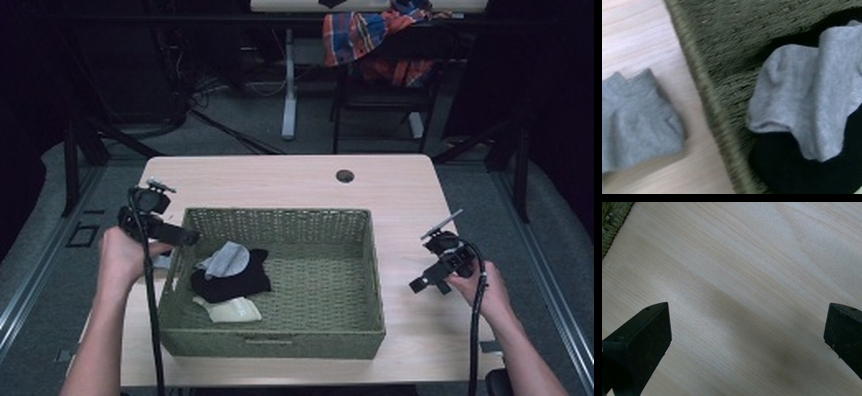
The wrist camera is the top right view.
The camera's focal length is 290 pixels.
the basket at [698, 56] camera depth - 13.5 centimeters
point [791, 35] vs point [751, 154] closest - point [751, 154]
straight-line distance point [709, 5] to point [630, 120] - 11.1 centimeters
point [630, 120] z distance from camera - 23.2 centimeters
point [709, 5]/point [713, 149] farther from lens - point [713, 149]
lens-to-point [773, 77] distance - 21.1 centimeters
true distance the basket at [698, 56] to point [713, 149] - 12.9 centimeters
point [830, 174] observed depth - 21.4 centimeters
